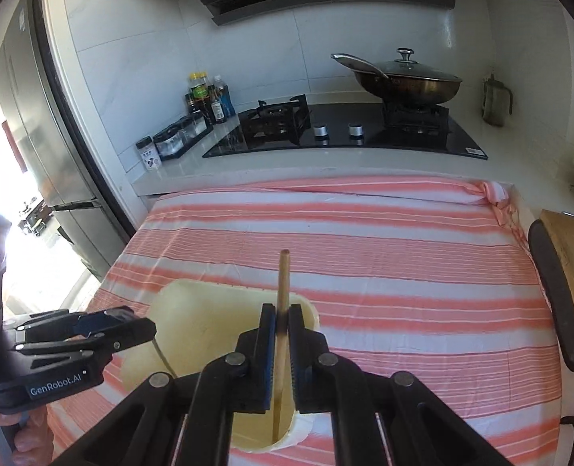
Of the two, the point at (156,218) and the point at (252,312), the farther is the point at (156,218).
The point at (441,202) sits four hundred six millimetres from the camera.
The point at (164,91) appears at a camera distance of seven hundred thirty-three millimetres.
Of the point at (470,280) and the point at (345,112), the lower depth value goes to the point at (470,280).
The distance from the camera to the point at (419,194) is four hundred eleven millimetres.
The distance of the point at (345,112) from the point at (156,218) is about six hundred fifty-five millimetres.
